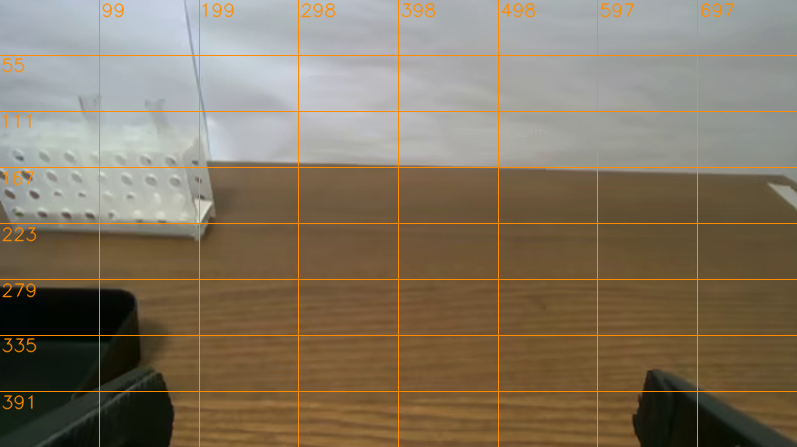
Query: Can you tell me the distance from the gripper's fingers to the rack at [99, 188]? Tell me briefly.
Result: My estimate: 444 millimeters.
